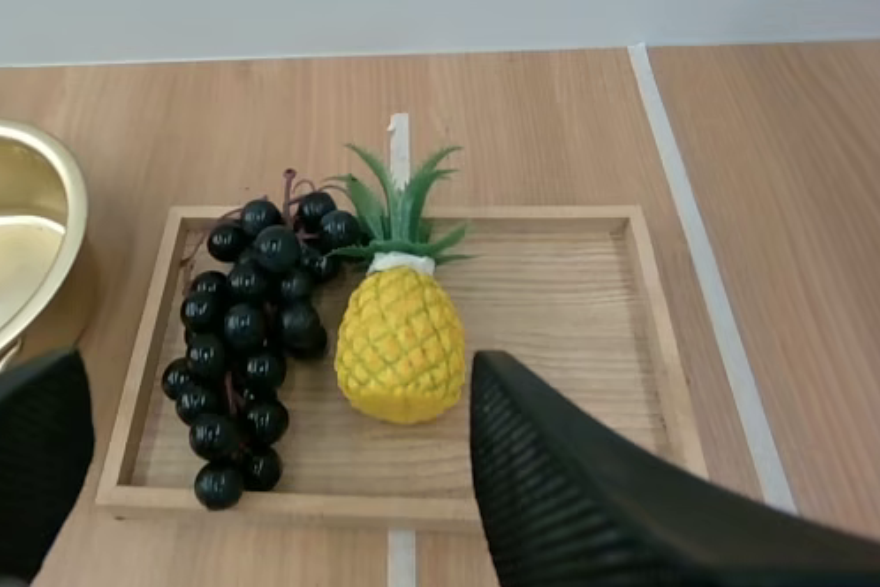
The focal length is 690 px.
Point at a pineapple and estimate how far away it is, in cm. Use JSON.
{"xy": [400, 345], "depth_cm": 28.3}
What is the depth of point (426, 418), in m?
0.301
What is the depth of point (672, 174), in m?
0.406
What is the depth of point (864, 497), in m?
0.294
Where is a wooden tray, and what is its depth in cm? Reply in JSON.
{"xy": [561, 292], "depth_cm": 35.6}
